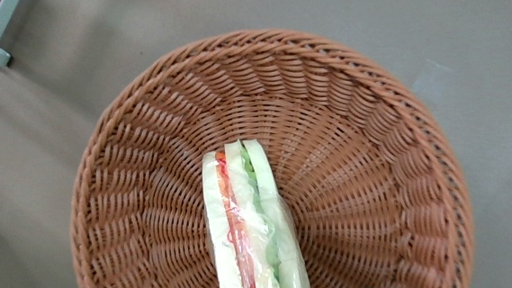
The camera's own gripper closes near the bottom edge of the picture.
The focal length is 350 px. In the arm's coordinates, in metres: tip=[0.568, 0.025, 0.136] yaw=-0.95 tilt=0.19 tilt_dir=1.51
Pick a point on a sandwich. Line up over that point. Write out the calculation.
Sandwich: pixel (251, 244)
Spot straight below the gripper: (271, 252)
Error right in the picture: about -0.012 m
Error up in the picture: about 0.005 m
Picture right, in the arm's axes = (cos(yaw), sin(yaw)) = (cos(-0.95), sin(-0.95)) = (0.582, -0.813)
Picture up, in the arm's axes = (-sin(yaw), cos(yaw)) = (0.813, 0.582)
Move = error right * picture right + error up * picture up = -0.012 * (0.582, -0.813) + 0.005 * (0.813, 0.582) = (-0.003, 0.013) m
Target = tip + move = (0.568, 0.025) + (-0.003, 0.013) = (0.565, 0.038) m
Distance to move = sqrt((-0.003)^2 + 0.013^2) = 0.013 m
Lined up already (within 0.02 m)? 0.013 < 0.02, so yes
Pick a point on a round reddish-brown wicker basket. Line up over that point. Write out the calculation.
Round reddish-brown wicker basket: pixel (379, 145)
Spot straight below the gripper: (271, 252)
Error right in the picture: about 0.073 m
Error up in the picture: about 0.062 m
Picture right, in the arm's axes = (cos(yaw), sin(yaw)) = (cos(-0.95), sin(-0.95)) = (0.582, -0.813)
Picture up, in the arm's axes = (-sin(yaw), cos(yaw)) = (0.813, 0.582)
Move = error right * picture right + error up * picture up = 0.073 * (0.582, -0.813) + 0.062 * (0.813, 0.582) = (0.093, -0.023) m
Target = tip + move = (0.568, 0.025) + (0.093, -0.023) = (0.661, 0.002) m
Distance to move = sqrt(0.093^2 + (-0.023)^2) = 0.096 m
Lined up already (within 0.02 m)? 0.096 >= 0.02, so no
